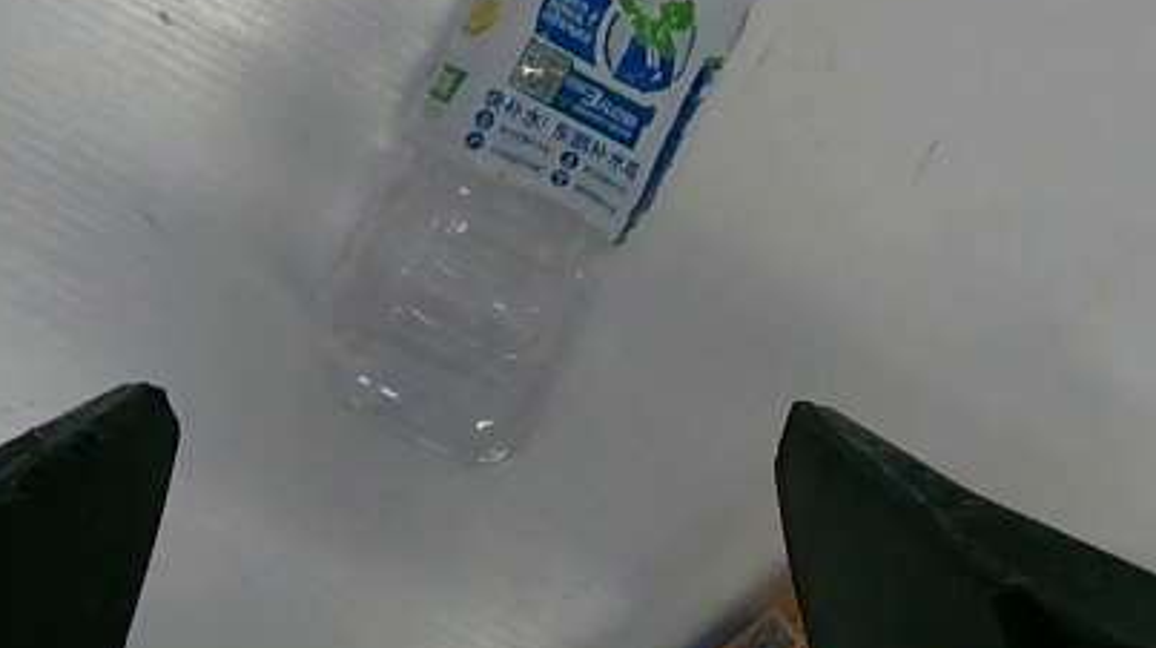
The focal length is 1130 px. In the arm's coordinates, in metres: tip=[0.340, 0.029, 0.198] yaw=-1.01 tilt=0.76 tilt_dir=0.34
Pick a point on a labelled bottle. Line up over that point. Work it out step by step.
Labelled bottle: at (583, 61)
Going straight down, the gripper lands at: (384, 282)
Error right in the image ≈ 0.045 m
Error up in the image ≈ 0.052 m
Image right, in the arm's axes = (cos(yaw), sin(yaw)) = (cos(-1.01), sin(-1.01)) = (0.532, -0.847)
Image up, in the arm's axes = (-sin(yaw), cos(yaw)) = (0.847, 0.532)
Move = error right × image right + error up × image up = 0.045 × (0.532, -0.847) + 0.052 × (0.847, 0.532) = (0.068, -0.010) m
Goal = tip + move = (0.340, 0.029) + (0.068, -0.010) = (0.408, 0.019) m
Distance to move = √(0.068² + (-0.010)²) = 0.069 m
Lined up before moving (within 0.02 m)? 0.069 ≥ 0.02, so no
